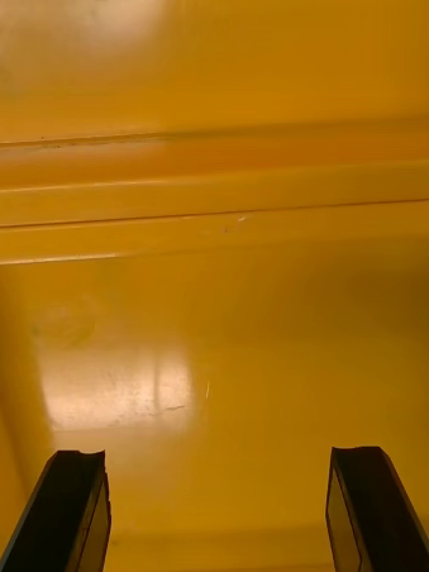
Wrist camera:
Q1. Range to point (354, 261)? Reply in plain English.
A1. Estimated at 26.1 cm.

Q2. I'd like to know which is nearer the camera: point (220, 270) or point (273, 434). Reply in plain English.
A2. Point (220, 270), it seems.

Q3. Camera distance of point (157, 225)? Reply in plain English.
A3. It's roughly 18.5 cm from the lens.

Q4. Determine the distance from point (273, 434) to point (296, 276). Reply in plain English.
A4. Estimated: 10.7 cm.

Q5. Estimate the distance between the camera and point (296, 276). Reply in plain English.
A5. About 26.5 cm.

Q6. distance from camera to point (146, 208)? Reply in plain English.
A6. Close to 18.2 cm.

Q7. For this image, determine the depth of point (244, 527). Reply in plain English.
A7. Looks like 35.0 cm.

Q8. Straight-line distance, point (157, 225) to point (220, 270)? Reply in plain English.
A8. Around 8.4 cm.

